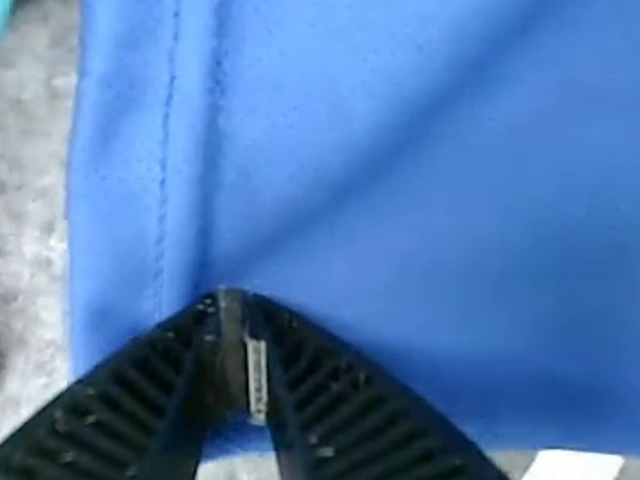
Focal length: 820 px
* **depth reading for the surface at [26, 49]:** 0.117 m.
* **depth order the surface at [40, 383] vs the surface at [375, 83] - farther:** The surface at [40, 383].
* **lens-to-surface at [563, 417] distance:** 0.136 m.
